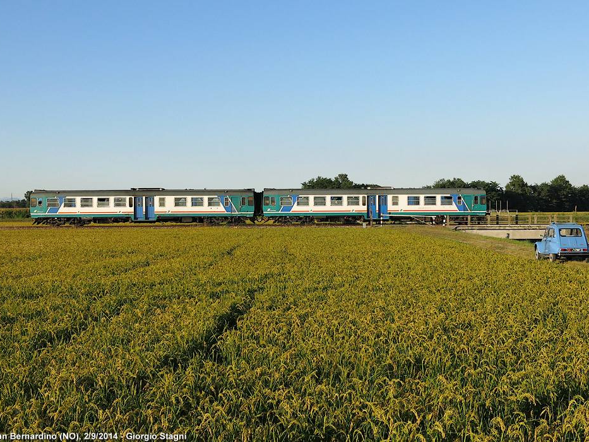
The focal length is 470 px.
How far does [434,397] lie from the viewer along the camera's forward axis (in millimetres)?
4526

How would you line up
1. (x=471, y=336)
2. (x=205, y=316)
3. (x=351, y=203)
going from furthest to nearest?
(x=351, y=203) → (x=205, y=316) → (x=471, y=336)

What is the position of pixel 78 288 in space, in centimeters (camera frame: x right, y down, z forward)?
(-505, 159, 1129)

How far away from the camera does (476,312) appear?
806 cm

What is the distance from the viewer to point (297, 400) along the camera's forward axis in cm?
441

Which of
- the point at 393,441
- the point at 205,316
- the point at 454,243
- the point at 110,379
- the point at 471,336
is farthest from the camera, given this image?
the point at 454,243

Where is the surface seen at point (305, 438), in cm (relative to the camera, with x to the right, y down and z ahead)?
(10, 187, 405)

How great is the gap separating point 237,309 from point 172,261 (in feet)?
28.7

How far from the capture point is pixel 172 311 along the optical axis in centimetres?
859

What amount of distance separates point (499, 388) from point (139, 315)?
6032mm

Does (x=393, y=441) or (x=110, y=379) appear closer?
(x=393, y=441)

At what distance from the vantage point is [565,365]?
16.9 feet

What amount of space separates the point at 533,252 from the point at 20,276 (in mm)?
21587

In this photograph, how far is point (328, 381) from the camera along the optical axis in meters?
5.07

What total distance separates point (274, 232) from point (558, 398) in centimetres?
3218

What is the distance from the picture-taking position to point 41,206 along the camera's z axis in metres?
47.2

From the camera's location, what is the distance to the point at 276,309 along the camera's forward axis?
8.68 m

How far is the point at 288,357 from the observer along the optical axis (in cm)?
570

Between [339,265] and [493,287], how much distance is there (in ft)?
17.8

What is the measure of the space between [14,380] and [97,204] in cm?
4422

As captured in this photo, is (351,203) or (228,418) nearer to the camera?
(228,418)

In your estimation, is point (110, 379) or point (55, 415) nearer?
point (55, 415)

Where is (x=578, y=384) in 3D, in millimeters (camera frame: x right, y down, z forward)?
(3007, 1728, 4880)
